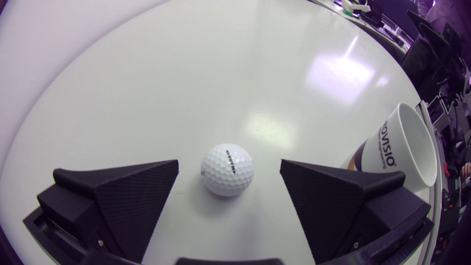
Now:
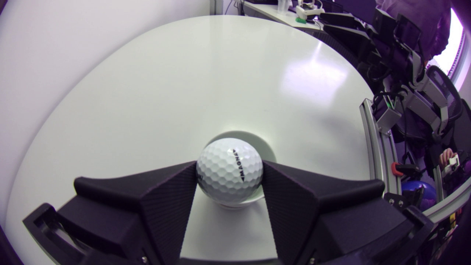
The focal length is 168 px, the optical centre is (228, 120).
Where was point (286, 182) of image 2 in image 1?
on the gripper
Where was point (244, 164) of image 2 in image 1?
moved
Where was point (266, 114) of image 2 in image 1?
[362, 97]
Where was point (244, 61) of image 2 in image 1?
[321, 37]
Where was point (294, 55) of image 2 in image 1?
[358, 44]
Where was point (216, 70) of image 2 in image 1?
[298, 39]
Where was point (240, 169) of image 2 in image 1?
moved
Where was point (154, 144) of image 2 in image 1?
[250, 115]
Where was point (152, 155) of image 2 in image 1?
[249, 132]
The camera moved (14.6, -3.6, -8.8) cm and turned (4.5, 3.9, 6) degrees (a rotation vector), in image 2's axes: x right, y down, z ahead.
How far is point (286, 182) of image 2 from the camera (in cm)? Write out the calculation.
In image 1: it moves with the camera, so can't triangulate
Estimated depth ≈ 8.2 cm
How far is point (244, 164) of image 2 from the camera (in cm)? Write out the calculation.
In image 1: it moved, so can't triangulate
Estimated depth ≈ 11.1 cm
